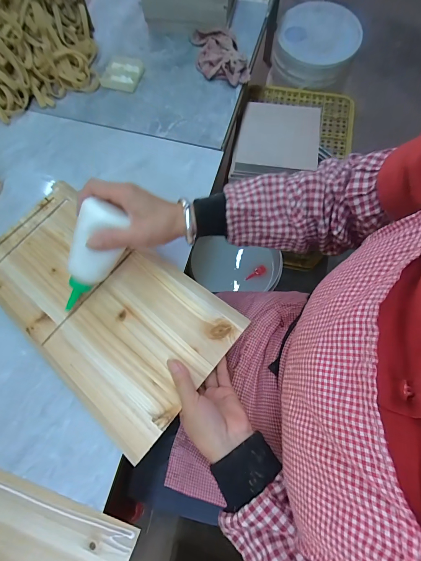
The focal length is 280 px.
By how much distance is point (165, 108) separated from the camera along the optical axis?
1.791 feet

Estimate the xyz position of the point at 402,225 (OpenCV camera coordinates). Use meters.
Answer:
(0.149, -0.043, 0.217)

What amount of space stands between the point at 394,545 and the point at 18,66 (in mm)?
785

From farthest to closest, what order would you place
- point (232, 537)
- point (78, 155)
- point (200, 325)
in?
point (78, 155) > point (200, 325) > point (232, 537)

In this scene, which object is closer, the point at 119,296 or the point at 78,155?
the point at 119,296

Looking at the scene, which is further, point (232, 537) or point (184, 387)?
point (184, 387)

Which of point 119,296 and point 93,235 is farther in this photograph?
point 119,296

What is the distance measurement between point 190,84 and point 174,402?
0.579 metres

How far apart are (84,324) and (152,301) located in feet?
0.330

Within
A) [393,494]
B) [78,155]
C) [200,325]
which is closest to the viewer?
[393,494]

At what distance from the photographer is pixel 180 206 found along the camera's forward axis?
0.352 metres

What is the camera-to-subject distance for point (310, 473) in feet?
0.617

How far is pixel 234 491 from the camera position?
278 mm

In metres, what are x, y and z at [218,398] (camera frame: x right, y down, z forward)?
(0.011, 0.153, 0.362)

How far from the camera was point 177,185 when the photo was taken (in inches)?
19.57

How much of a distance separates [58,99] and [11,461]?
63.3 cm

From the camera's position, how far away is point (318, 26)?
39.36 inches

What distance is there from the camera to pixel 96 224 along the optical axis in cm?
31.1

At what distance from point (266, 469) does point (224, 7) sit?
77.0 cm

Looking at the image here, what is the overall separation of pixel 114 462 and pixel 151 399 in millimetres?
106

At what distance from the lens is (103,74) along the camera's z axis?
562 mm

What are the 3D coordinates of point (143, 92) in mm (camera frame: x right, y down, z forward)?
(-133, -372, 554)

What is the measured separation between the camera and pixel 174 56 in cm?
58.8
